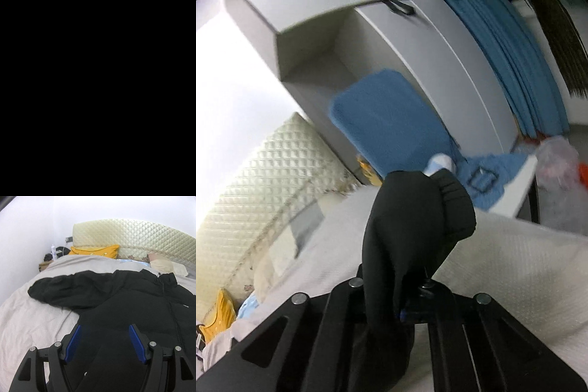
* **depth margin the black padded jacket at [137, 301] over the spot at [57, 347]:** 20 centimeters
* **depth margin the spot at [110, 240] over the spot at [50, 268]:** 15 centimeters
* **depth margin the spot at [68, 230] over the spot at [115, 300]:** 86 centimeters
* **depth margin the spot at [99, 225] over the spot at [131, 269]:** 31 centimeters
